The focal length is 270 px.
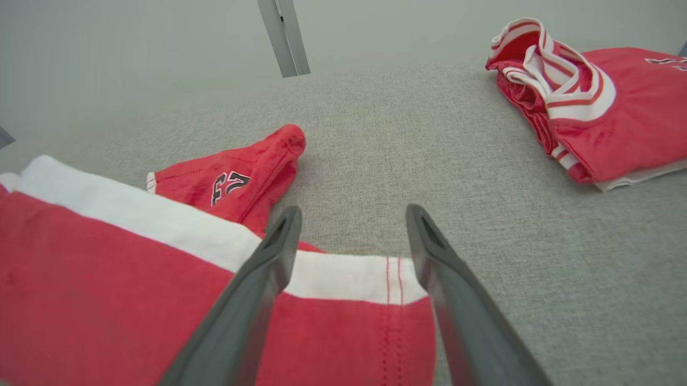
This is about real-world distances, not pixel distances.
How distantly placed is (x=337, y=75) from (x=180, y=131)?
0.648 ft

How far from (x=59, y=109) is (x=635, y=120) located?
1.242m

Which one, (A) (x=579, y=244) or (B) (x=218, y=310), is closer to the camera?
(B) (x=218, y=310)

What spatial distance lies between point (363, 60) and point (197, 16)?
1.297 feet

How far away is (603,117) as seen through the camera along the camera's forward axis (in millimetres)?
165

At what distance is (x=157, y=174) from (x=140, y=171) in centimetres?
4.6

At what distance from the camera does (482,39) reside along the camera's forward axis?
0.593m

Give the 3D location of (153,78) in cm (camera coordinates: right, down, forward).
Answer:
(-50.8, -30.7, 69.9)

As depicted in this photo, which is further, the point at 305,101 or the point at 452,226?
the point at 305,101

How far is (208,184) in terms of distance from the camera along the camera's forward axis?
19.8 centimetres

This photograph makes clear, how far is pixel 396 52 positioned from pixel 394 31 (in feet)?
0.149

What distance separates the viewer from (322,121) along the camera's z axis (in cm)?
25.0

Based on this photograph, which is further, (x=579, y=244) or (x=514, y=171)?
(x=514, y=171)

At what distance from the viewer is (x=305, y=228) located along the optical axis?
0.551 ft

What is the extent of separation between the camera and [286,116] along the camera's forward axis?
10.68 inches

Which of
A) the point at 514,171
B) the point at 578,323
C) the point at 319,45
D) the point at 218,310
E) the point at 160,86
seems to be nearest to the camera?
the point at 218,310

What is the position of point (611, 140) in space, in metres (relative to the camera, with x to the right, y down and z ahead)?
(0.160, -0.030, 0.151)

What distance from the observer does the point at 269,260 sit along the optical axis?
0.263ft

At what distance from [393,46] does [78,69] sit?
844mm

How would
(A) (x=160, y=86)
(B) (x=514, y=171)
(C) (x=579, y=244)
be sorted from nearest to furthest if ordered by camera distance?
(C) (x=579, y=244) → (B) (x=514, y=171) → (A) (x=160, y=86)

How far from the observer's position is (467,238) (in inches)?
5.79

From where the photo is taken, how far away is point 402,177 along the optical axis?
0.185 meters

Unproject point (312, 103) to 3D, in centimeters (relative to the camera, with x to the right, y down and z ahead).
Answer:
(-3.2, -9.4, 28.4)
